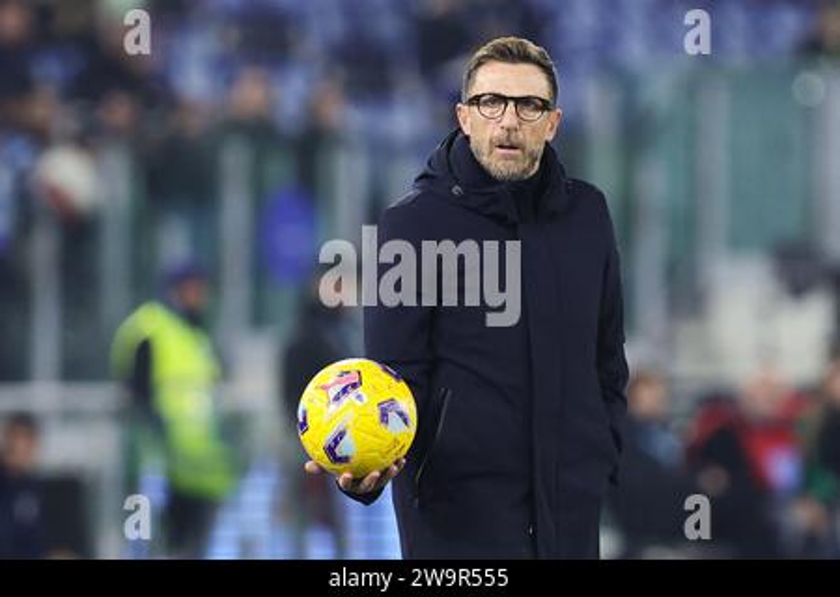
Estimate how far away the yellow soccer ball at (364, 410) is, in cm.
552.3
